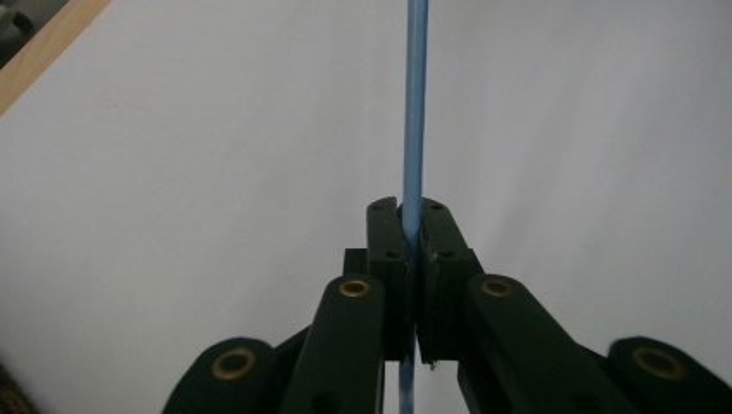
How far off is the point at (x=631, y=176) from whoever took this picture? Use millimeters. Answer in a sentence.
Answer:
The estimated depth of the point at (x=631, y=176) from the camera is 194 millimeters.
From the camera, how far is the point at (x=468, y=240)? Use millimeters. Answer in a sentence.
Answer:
The point at (x=468, y=240) appears at a camera distance of 199 millimeters.
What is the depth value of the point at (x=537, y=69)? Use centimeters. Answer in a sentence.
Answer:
The point at (x=537, y=69) sits 22.7 centimeters from the camera.
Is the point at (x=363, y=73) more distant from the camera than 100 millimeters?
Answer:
yes
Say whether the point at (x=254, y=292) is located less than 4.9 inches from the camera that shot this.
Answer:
no
